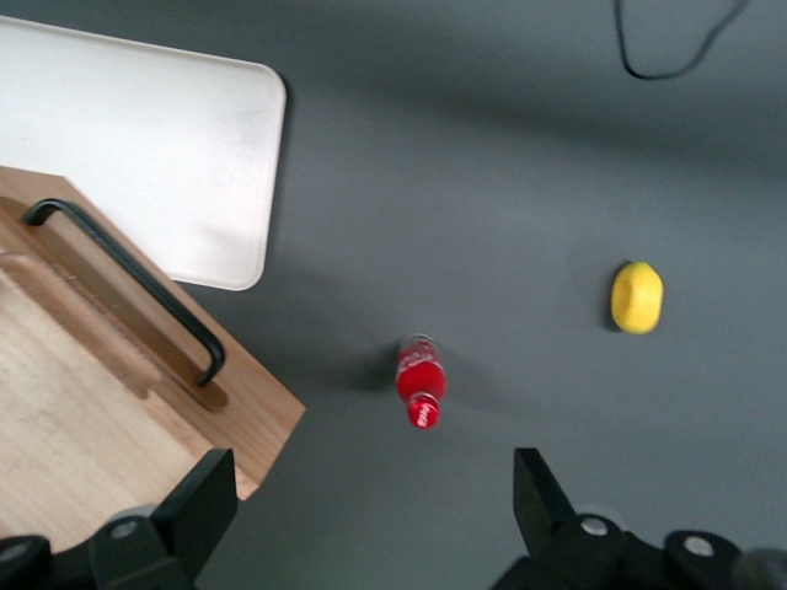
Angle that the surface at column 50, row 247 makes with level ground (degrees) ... 85
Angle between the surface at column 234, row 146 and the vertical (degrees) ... 90
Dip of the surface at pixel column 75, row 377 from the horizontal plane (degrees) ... 30
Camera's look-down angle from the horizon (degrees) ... 80
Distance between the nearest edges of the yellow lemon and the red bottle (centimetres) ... 21.5
